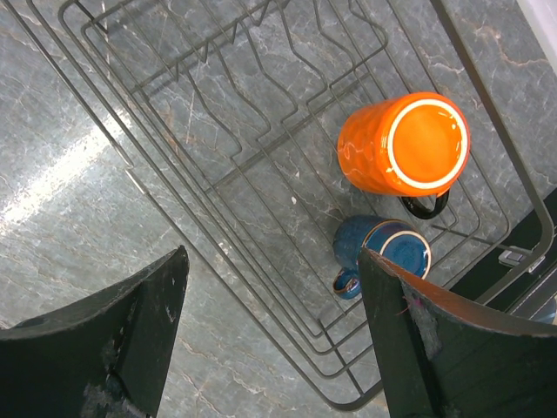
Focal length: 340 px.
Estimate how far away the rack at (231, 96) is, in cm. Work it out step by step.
Physical span ≈ 32.6 cm
Edges: (164, 218), (403, 18)
Span in the image = sqrt((403 - 164)^2 + (218 - 18)^2) = 312 px
Depth = focal length * physical span / span in the image = 340 * 32.6 / 312 = 35.5 cm
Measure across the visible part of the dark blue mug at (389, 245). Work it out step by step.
Physical span ≈ 9.2 cm
Edges: (334, 239), (430, 250)
Span in the image = sqrt((430 - 334)^2 + (250 - 239)^2) = 97 px
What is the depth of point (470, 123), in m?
0.396
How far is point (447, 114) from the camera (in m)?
0.266
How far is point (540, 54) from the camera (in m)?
0.406
